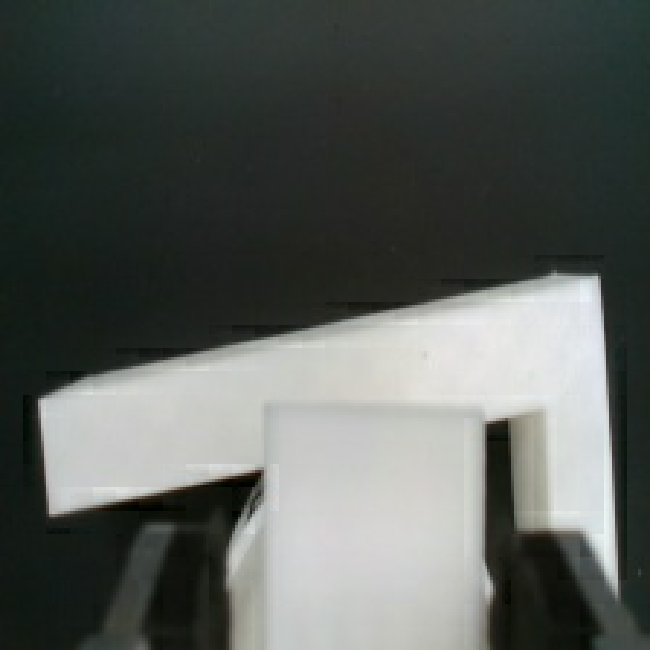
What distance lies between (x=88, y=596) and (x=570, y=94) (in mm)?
204

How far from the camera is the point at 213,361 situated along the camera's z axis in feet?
0.459

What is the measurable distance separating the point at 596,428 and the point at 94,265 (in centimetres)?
17.2

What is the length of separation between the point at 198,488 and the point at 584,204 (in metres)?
0.152

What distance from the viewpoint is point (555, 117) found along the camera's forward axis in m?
0.167

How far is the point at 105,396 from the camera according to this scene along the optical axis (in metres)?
0.139

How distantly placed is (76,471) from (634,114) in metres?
0.201

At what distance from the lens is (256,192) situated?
16.6cm

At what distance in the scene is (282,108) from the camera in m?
0.165

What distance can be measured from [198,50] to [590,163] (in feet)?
0.470

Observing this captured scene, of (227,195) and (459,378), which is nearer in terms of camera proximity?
(459,378)

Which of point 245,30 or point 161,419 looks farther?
point 245,30

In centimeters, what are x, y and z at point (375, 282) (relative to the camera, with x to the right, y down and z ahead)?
(1.7, -0.8, 16.8)

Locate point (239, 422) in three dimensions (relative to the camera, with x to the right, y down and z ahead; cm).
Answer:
(-2.8, 1.8, 14.0)

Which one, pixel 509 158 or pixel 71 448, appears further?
pixel 509 158

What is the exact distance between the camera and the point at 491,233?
6.60 inches

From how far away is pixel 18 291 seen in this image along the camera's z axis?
166 millimetres

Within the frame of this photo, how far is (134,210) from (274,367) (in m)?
0.067

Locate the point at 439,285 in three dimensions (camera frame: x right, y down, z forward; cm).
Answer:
(4.0, -0.7, 16.8)

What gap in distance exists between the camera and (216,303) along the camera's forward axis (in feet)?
0.549

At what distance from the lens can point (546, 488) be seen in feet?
0.475
